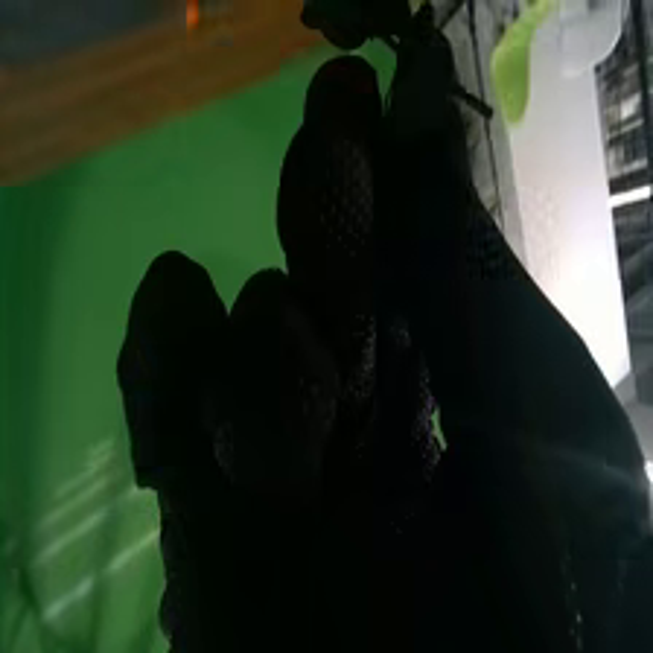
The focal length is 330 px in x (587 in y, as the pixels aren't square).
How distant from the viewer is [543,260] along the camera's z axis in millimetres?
2701

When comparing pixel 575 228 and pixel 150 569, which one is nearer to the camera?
pixel 150 569

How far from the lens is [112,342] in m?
1.130

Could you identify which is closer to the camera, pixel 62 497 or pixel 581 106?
pixel 62 497

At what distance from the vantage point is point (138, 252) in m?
1.142

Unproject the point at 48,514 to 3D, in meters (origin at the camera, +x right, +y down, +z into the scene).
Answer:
(-0.940, 0.357, 1.090)

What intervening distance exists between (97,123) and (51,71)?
0.244 ft

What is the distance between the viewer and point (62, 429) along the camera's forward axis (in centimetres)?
109.5

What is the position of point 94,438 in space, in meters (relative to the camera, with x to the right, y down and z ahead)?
(-0.813, 0.223, 1.130)

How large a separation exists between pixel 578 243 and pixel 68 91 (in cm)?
352.8

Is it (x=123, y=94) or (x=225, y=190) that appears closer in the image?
(x=123, y=94)

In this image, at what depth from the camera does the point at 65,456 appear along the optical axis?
1.102 meters

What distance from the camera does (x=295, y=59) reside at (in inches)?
16.53

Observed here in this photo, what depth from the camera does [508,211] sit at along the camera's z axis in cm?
261.3

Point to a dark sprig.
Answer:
[357, 18]

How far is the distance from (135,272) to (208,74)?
0.956 meters

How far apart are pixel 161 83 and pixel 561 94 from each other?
131.51 inches

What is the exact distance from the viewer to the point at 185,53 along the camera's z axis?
31.6 centimetres
